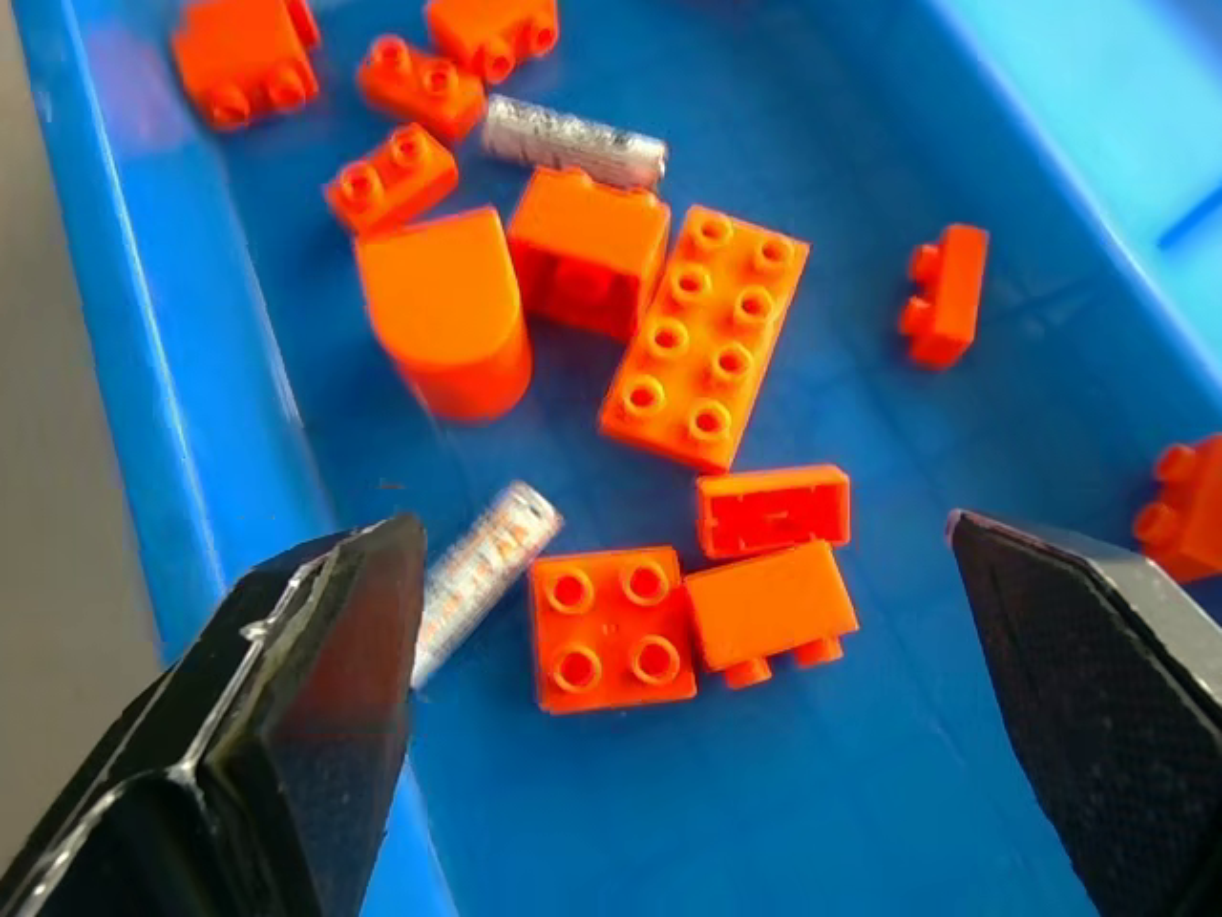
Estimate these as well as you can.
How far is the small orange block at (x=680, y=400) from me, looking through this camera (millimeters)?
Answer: 165 mm or so.
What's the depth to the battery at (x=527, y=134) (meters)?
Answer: Approximately 0.186 m.
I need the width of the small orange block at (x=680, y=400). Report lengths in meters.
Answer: Just about 0.029 m.
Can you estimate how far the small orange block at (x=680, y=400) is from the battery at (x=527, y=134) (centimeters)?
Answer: approx 7.9 cm
